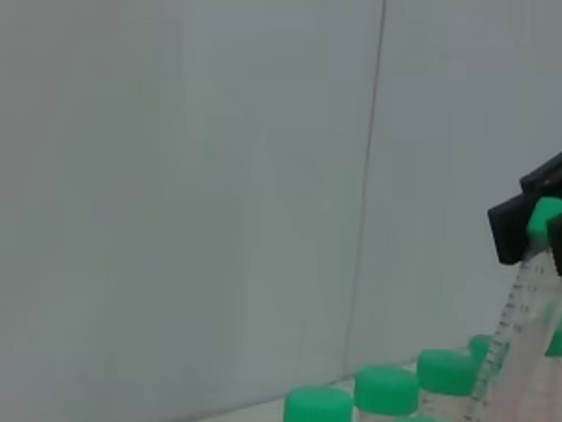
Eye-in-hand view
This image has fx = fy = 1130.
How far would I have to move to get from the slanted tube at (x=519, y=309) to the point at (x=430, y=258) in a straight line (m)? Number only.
0.403
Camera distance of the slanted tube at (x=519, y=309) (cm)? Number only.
37.7
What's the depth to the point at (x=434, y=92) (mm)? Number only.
740
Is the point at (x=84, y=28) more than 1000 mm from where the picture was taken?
nope
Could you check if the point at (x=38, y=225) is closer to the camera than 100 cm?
yep
